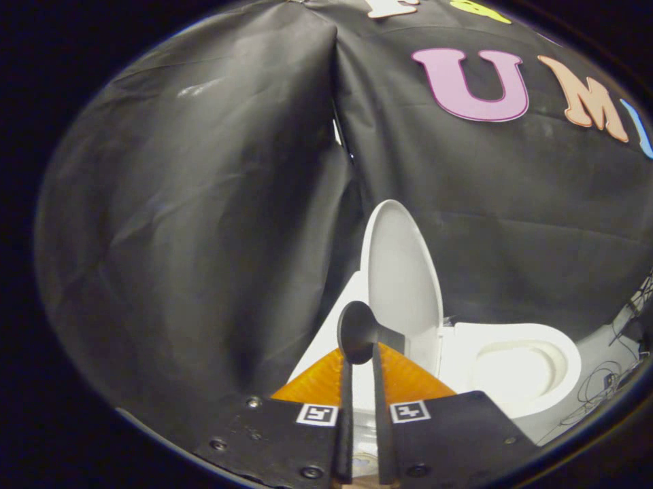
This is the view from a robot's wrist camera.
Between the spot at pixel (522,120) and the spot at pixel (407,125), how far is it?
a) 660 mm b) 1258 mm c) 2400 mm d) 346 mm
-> d)
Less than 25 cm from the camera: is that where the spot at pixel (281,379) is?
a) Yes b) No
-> b)
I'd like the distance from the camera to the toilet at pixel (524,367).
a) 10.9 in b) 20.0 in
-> a)
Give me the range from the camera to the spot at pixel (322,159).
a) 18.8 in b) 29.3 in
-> a)
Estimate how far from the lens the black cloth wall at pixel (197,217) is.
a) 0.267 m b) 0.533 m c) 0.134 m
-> a)
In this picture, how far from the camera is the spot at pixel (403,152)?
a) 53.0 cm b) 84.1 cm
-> a)
